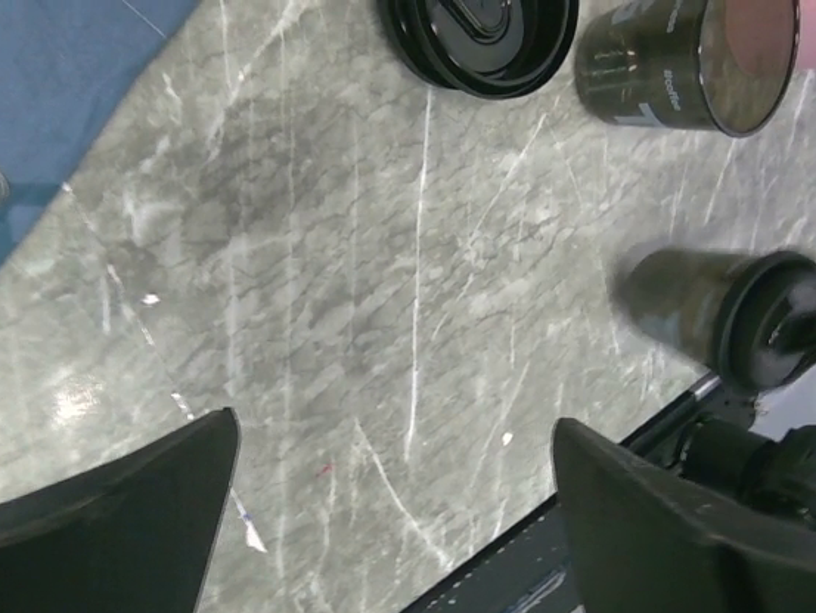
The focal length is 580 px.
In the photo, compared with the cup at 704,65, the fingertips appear lower.
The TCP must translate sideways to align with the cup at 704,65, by 14.4 cm right.
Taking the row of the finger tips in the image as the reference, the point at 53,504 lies below it.
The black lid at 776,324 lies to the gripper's right.
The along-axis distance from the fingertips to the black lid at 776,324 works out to 14.2 cm.
